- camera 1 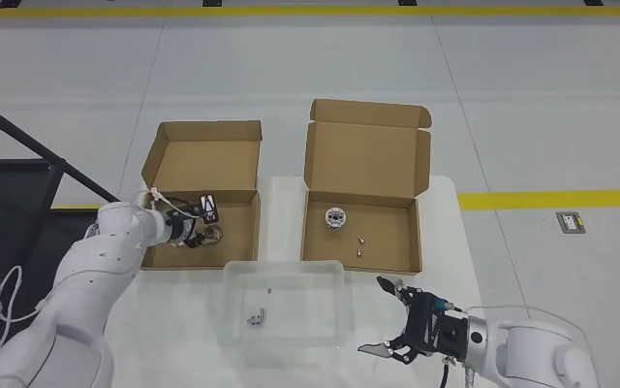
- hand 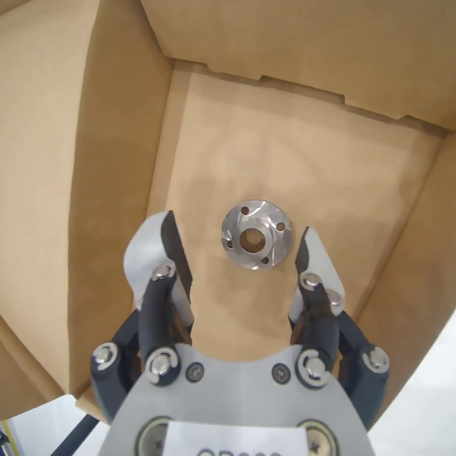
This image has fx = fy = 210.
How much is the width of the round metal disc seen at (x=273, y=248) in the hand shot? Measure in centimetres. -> About 5.5 centimetres.
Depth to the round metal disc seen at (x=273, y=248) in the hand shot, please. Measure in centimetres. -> About 16.0 centimetres.
